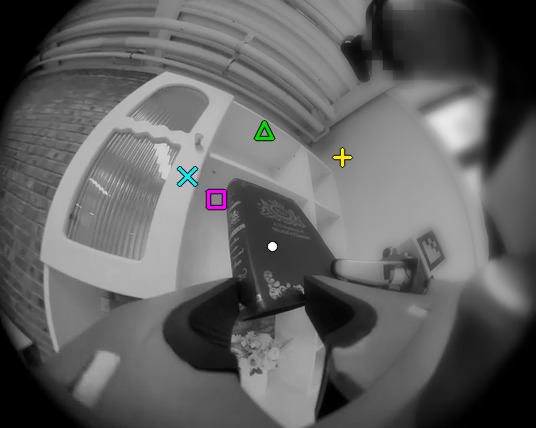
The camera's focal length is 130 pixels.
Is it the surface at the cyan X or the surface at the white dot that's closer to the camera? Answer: The surface at the white dot.
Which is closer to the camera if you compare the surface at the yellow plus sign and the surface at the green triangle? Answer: The surface at the green triangle.
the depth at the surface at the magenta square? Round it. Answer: Around 49 cm.
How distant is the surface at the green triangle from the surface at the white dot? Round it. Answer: Around 58 cm.
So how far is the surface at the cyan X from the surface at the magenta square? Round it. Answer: Around 28 cm.
